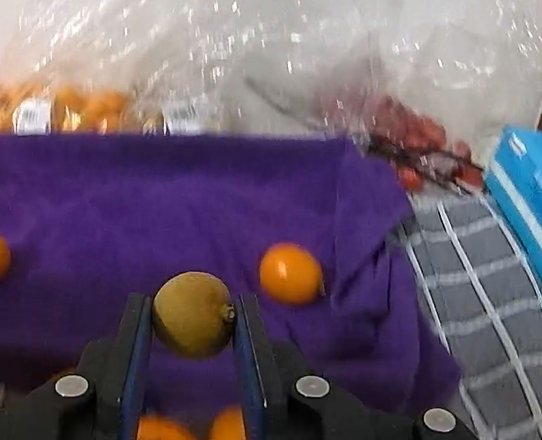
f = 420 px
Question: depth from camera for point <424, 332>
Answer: 0.220 m

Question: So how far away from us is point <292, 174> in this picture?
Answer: 0.329 m

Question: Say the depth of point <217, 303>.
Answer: 0.113 m

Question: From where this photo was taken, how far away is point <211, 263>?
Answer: 0.266 m

